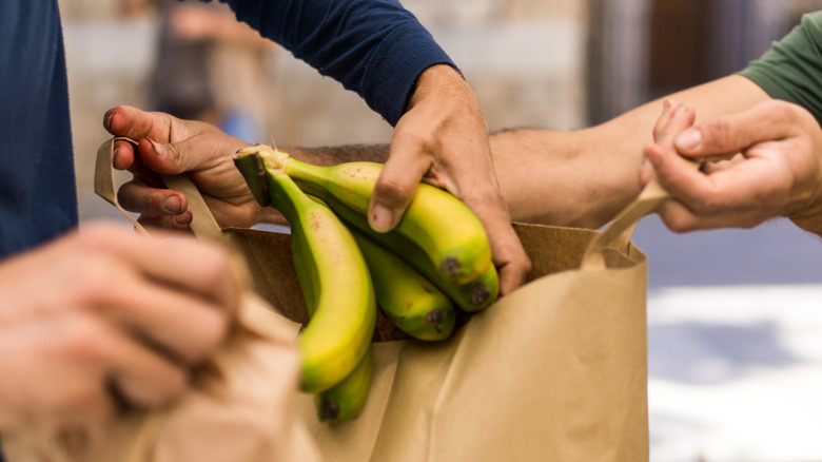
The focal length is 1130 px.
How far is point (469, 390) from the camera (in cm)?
76.0
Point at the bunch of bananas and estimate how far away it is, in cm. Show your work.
Location: (369, 267)
Edge pixels: (263, 145), (419, 339)
Size in pixels = √((419 - 263)² + (339 - 145)²) = 249 px
Physical size ≈ 18.4 cm
Depth = focal length × physical size / size in pixels = 1130 × 18.4 / 249 = 83.5 cm
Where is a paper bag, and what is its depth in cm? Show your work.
Location: (491, 363)
Edge pixels: (133, 426), (644, 358)
Size in pixels = √((644 - 133)² + (426 - 358)²) = 516 px
Physical size ≈ 34.8 cm
Depth = focal length × physical size / size in pixels = 1130 × 34.8 / 516 = 76.2 cm
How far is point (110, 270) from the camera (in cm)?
55.6
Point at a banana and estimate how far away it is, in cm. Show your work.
Location: (319, 277)
Edge pixels: (262, 147), (351, 370)
Size in pixels = √((351 - 262)² + (370 - 147)²) = 240 px
Physical size ≈ 17.5 cm
Depth = focal length × physical size / size in pixels = 1130 × 17.5 / 240 = 82.4 cm
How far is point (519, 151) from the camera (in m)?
1.225
